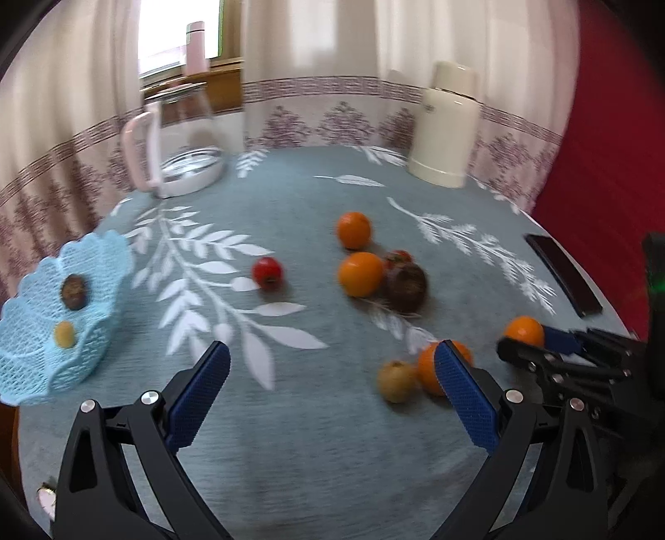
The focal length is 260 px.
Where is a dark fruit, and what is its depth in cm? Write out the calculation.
Location: (407, 280)
Endpoints: (406, 262), (406, 312)
Span in pixels = 312 - 262 = 50 px
True span ≈ 4.2 cm
Depth = focal length × true span / span in pixels = 260 × 4.2 / 50 = 21.8 cm
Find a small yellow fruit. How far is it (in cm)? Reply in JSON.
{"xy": [395, 379], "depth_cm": 14.6}
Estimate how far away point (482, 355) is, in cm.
17.7
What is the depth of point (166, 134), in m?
0.324
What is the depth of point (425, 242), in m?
0.286
